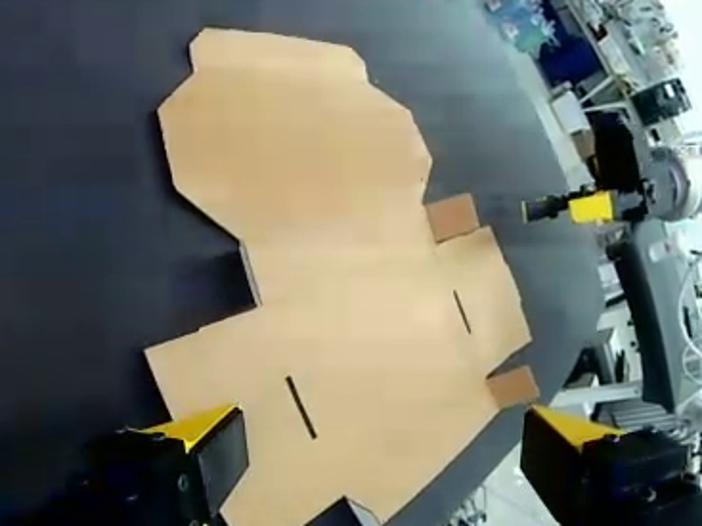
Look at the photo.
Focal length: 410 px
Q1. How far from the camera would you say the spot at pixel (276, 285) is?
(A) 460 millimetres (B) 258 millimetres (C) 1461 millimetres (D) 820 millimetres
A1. (B) 258 millimetres

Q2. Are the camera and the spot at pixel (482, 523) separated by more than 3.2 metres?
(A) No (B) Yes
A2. (A) No

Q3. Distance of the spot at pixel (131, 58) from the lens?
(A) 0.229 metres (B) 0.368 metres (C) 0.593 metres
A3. (A) 0.229 metres

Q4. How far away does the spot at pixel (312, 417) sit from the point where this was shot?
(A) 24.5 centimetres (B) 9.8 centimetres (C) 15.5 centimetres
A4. (A) 24.5 centimetres

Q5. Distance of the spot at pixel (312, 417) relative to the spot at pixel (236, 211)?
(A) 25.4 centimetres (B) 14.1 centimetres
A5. (B) 14.1 centimetres

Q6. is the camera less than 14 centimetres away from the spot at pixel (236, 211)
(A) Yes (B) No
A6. (B) No

